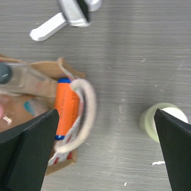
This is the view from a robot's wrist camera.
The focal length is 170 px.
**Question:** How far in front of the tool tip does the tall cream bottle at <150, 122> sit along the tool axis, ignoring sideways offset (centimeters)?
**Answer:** 5.8 cm

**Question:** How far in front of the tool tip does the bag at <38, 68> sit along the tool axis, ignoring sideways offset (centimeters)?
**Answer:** 15.4 cm

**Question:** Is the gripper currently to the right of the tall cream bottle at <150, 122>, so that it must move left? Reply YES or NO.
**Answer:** NO

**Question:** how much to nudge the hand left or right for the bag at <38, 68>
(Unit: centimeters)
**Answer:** 12.8 cm left

